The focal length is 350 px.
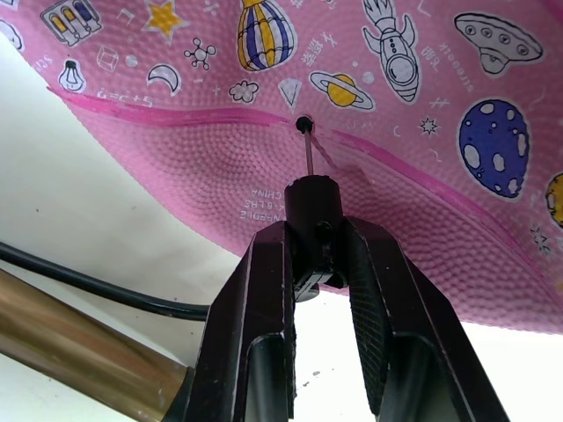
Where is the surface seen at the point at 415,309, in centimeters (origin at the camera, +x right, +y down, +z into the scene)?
(2.5, 1.9, 6.3)

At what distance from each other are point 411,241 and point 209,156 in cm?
6.8

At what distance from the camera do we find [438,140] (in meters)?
0.11

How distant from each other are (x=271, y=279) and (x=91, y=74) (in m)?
0.08

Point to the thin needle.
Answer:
[309, 151]

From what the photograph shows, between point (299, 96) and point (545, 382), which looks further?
point (545, 382)

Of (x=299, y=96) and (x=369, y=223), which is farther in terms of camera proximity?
(x=299, y=96)

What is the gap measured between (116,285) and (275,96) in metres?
0.13

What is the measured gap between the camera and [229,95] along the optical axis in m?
0.11

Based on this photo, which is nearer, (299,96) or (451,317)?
(451,317)

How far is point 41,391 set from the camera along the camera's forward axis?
0.19 metres

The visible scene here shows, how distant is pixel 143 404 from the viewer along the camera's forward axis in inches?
6.16

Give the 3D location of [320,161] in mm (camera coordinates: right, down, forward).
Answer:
(13, -16, 116)

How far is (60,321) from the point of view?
15.9 centimetres

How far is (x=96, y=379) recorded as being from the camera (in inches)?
6.14

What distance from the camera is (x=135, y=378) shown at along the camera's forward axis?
0.16 m

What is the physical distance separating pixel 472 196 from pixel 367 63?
5.6 centimetres

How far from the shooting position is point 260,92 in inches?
4.68
